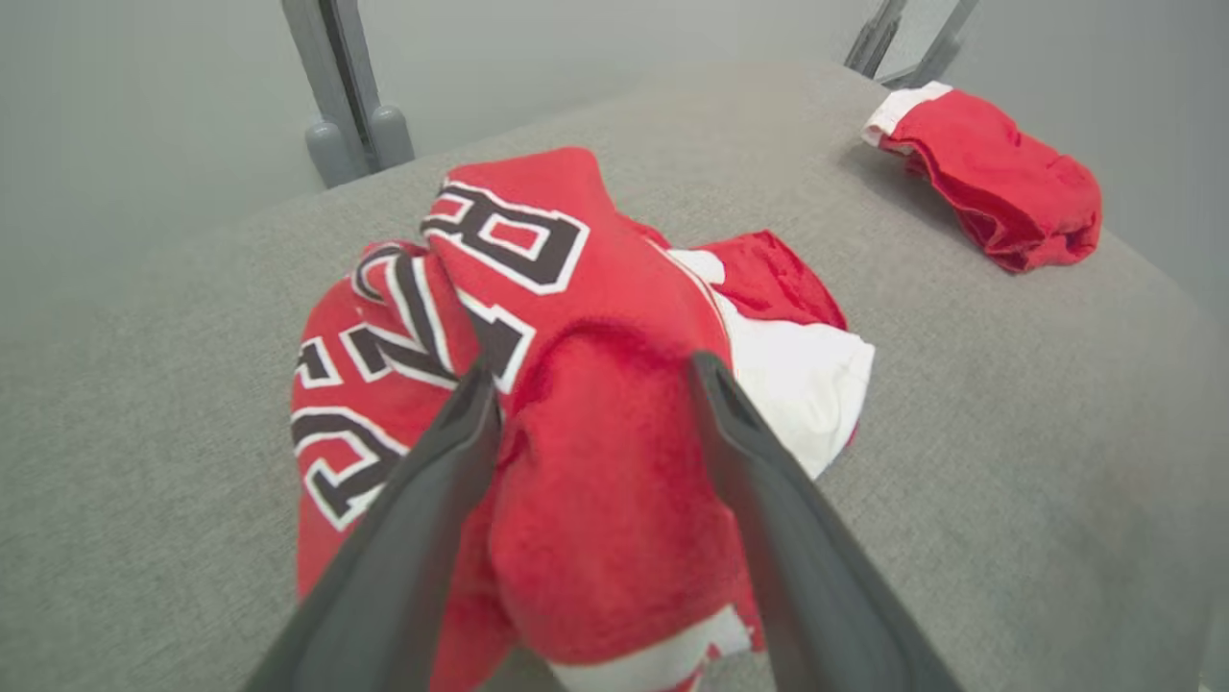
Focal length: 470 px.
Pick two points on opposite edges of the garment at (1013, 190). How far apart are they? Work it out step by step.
True span ≈ 17.3 cm
Edges: (908, 89), (1084, 257)
Span in the image = √((1084 − 908)² + (257 − 89)²) = 243 px
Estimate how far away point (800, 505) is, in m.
0.066
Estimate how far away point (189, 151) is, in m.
0.415
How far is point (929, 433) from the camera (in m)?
0.218
